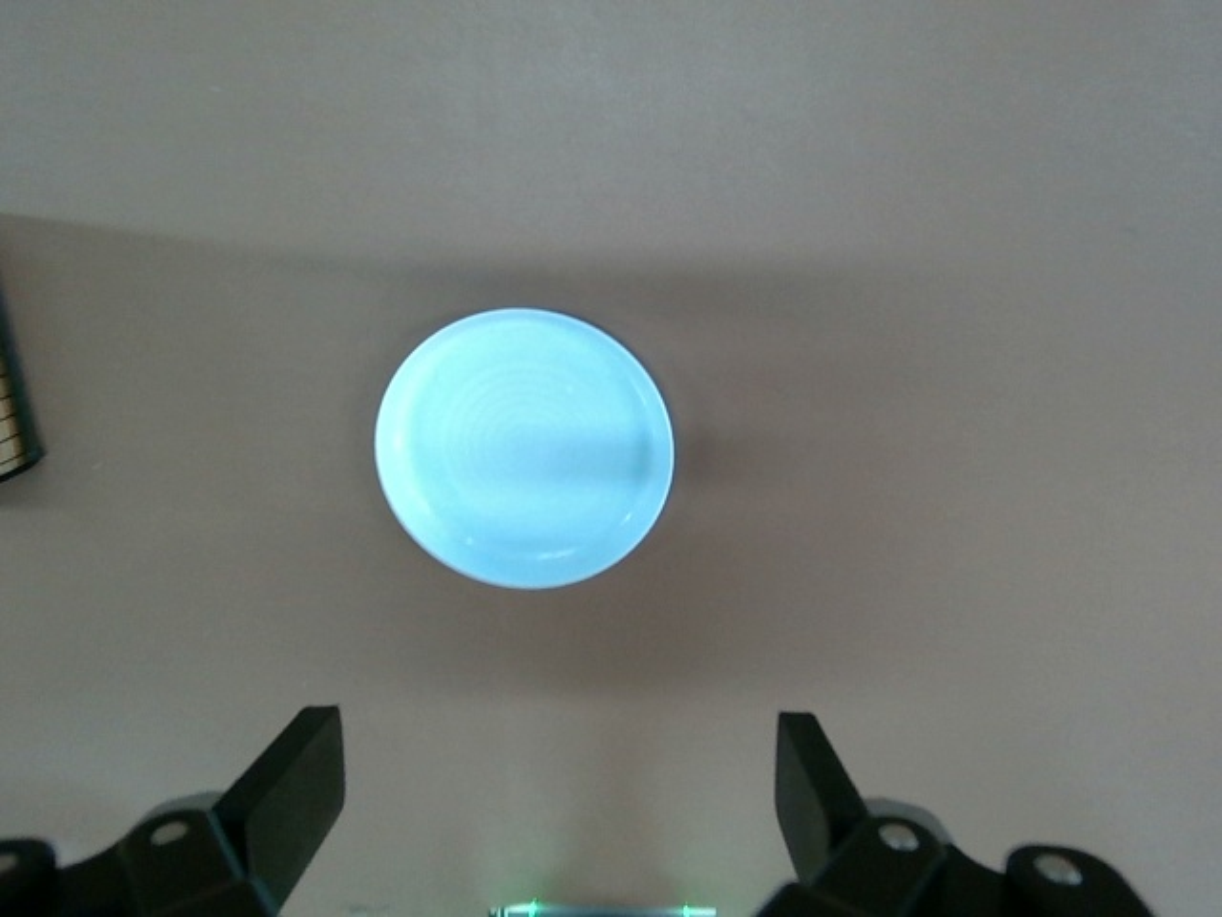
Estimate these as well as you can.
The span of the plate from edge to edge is 18.8 cm.
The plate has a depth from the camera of 47.2 cm.
